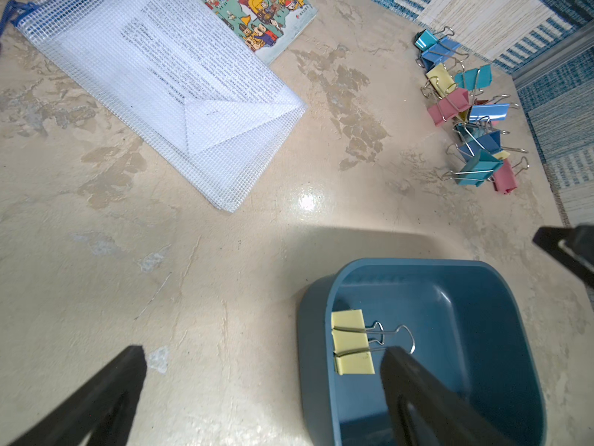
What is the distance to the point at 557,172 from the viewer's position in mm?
617

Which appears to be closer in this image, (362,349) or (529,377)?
(362,349)

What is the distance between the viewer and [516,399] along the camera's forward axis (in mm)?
285

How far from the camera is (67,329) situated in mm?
155

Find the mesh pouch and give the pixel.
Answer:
(230,174)

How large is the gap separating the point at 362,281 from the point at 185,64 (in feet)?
0.92

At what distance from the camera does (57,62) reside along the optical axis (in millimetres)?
186

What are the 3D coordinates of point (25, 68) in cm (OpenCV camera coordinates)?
(-22.3, -11.9, 17.7)

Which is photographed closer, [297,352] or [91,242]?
[91,242]

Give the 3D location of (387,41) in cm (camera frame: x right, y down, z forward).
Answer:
(15.0, -29.0, 44.1)

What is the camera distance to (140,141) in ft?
0.68

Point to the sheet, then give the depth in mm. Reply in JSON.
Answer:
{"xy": [188, 73], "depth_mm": 237}

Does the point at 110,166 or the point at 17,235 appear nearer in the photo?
the point at 17,235

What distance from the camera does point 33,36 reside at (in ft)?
0.59

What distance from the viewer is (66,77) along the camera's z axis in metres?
0.19

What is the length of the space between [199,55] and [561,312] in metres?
0.65

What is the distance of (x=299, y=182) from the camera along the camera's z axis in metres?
0.28

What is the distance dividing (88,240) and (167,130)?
111 millimetres

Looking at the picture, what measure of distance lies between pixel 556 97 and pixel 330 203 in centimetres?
68.7
